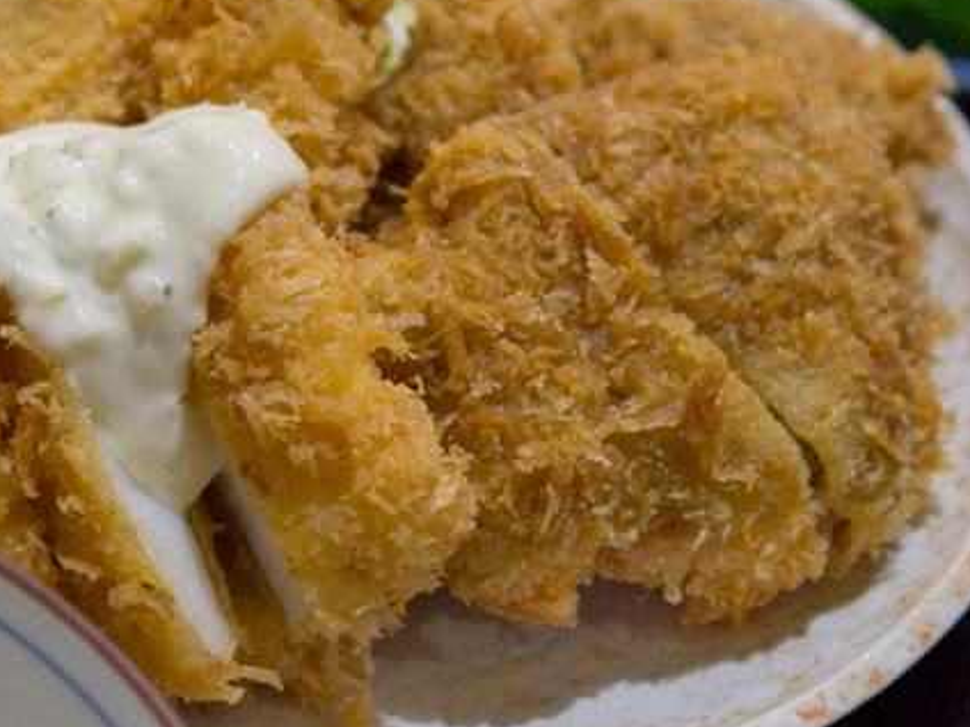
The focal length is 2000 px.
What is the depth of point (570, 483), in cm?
30.1
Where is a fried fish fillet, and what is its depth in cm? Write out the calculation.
Location: (781, 257)
Edges: (657, 65), (927, 490)
Size in pixels = sqrt((927 - 657)**2 + (490 - 65)**2) = 504 px
True size ~ 8.0 cm
Depth = focal length * true size / size in pixels = 2000 * 8.0 / 504 = 31.7 cm
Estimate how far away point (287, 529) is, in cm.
28.4
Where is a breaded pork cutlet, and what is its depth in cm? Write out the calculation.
Location: (614, 40)
Edges: (412, 35), (948, 76)
Size in pixels = sqrt((948 - 412)**2 + (76 - 35)**2) = 538 px
True size ~ 9.2 cm
Depth = focal length * true size / size in pixels = 2000 * 9.2 / 538 = 34.2 cm
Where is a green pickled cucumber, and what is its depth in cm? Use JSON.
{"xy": [920, 5], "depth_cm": 44.6}
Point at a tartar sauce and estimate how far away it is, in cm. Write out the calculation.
Location: (117, 261)
Edges: (94, 124), (172, 508)
Size in pixels = sqrt((172 - 94)**2 + (508 - 124)**2) = 392 px
True size ~ 5.7 cm
Depth = focal length * true size / size in pixels = 2000 * 5.7 / 392 = 29.1 cm
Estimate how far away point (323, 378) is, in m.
0.284
